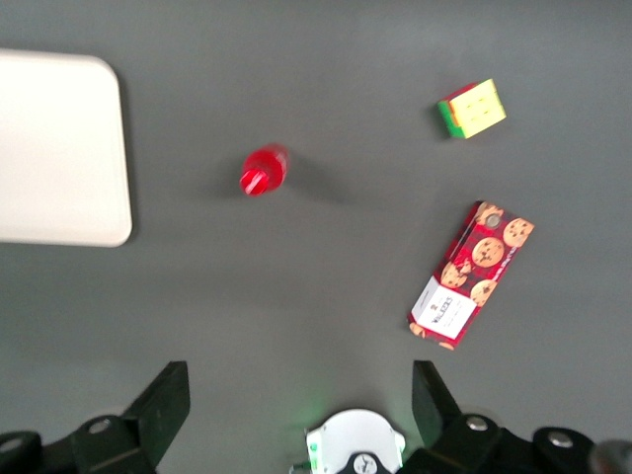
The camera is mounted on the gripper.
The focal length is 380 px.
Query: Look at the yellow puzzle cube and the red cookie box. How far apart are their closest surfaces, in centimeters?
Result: 10.7
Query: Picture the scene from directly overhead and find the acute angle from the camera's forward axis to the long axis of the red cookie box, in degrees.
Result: 29
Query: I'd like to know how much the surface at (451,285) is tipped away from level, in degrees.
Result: 2
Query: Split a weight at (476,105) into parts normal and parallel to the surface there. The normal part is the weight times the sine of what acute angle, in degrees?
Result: 88
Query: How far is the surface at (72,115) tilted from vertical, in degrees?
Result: 89
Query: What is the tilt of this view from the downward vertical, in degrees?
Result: 18
